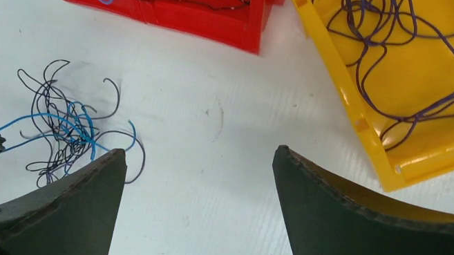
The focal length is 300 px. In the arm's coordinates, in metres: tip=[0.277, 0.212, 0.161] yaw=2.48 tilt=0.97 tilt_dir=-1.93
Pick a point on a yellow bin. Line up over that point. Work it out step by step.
Yellow bin: at (448, 144)
Going straight down, the gripper lands at: (260, 136)
Gap right in the image ≈ 0.134 m
Gap up in the image ≈ -0.002 m
Image right, in the arm's axes = (cos(yaw), sin(yaw)) = (cos(2.48), sin(2.48)) = (-0.789, 0.614)
Image up, in the arm's axes = (-sin(yaw), cos(yaw)) = (-0.614, -0.789)
Move = gap right × image right + gap up × image up = 0.134 × (-0.789, 0.614) + (-0.002) × (-0.614, -0.789) = (-0.104, 0.084) m
New position = tip + move = (0.277, 0.212) + (-0.104, 0.084) = (0.173, 0.296) m
Length of the move = √((-0.104)² + 0.084²) = 0.134 m
Already lined up (within 0.02 m)? 0.134 ≥ 0.02, so no
